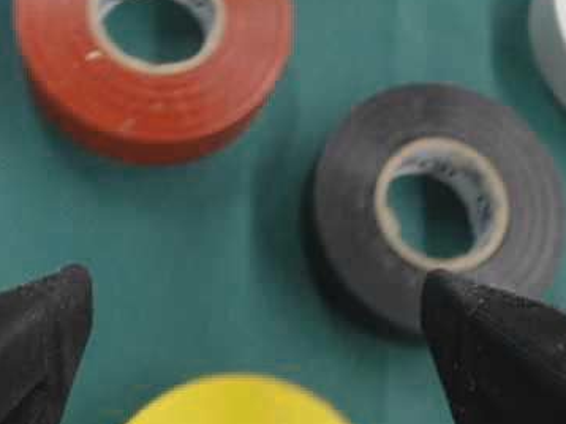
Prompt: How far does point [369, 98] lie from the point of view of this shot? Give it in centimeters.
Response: 29.6 centimeters

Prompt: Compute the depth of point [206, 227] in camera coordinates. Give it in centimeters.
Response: 27.3 centimeters

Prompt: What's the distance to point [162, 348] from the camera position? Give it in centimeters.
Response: 26.0 centimeters

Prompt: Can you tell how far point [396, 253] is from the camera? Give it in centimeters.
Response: 26.3 centimeters

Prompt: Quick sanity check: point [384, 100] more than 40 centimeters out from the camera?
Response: no

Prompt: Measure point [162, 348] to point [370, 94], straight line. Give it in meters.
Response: 0.097 meters

